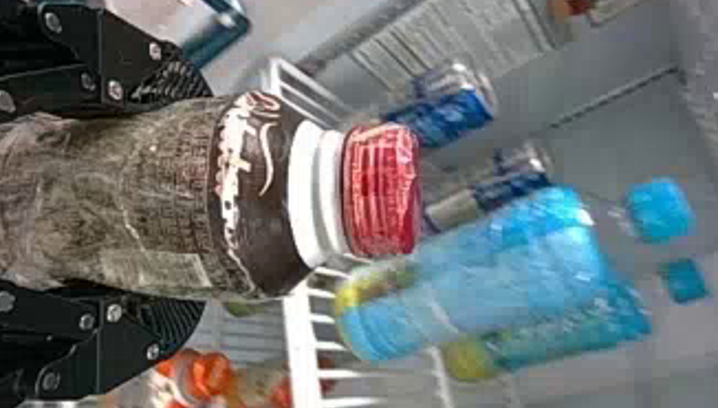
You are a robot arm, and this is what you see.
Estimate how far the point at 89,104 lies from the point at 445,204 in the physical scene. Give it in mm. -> About 373 millimetres, straight-line.
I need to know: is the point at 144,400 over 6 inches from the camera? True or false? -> true
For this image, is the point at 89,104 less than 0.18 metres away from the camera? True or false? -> true
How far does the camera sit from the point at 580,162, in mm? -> I'd say 542 millimetres.
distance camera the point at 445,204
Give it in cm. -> Somewhere near 46.0 centimetres.
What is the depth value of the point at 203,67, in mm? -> I'd say 392 millimetres.
